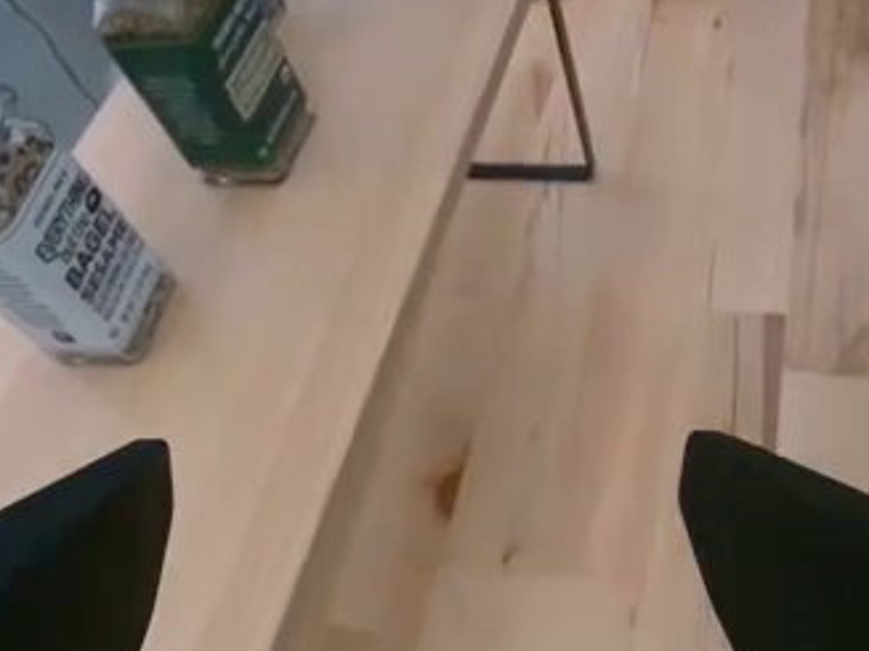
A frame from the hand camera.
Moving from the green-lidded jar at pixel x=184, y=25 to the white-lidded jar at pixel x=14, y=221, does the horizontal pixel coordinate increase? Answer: No.
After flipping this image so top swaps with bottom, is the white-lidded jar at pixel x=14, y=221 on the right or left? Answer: Left.
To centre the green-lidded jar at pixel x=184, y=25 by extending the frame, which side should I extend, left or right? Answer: Left.
